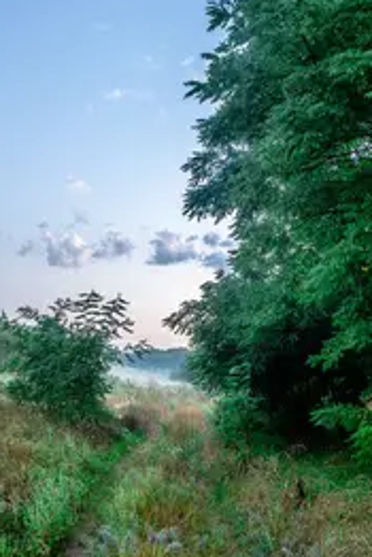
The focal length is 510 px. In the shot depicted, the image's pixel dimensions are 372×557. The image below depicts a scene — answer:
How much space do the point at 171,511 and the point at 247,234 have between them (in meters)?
5.62

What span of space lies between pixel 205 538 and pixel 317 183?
15.4ft

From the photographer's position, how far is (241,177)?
32.5ft

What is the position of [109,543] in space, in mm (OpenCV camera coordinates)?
(-850, 2941, 5982)

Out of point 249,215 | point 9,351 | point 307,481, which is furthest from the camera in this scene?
point 9,351

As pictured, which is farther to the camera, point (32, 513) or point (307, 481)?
point (307, 481)

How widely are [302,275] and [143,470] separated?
4698mm

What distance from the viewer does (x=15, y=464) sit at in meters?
8.15

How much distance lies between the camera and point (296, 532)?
6.56 meters

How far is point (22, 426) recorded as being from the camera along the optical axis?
11.1 metres

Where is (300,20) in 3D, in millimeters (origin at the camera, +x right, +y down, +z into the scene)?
(1447, -3261, 6206)

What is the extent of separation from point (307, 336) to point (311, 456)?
2.43 metres

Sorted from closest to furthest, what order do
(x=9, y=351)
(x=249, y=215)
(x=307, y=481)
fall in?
(x=307, y=481), (x=249, y=215), (x=9, y=351)

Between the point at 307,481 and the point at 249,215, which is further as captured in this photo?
the point at 249,215

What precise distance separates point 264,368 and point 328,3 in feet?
24.4

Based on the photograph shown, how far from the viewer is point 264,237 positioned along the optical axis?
985cm

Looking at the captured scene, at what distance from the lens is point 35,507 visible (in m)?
6.42

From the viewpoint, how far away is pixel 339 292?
849 centimetres

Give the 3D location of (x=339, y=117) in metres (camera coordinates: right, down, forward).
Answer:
(2.01, -2.13, 6.55)

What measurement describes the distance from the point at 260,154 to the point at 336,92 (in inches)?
57.2

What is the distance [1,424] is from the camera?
10.8 m

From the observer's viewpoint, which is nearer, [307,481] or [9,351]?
[307,481]

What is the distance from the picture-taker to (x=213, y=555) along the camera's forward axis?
5839mm
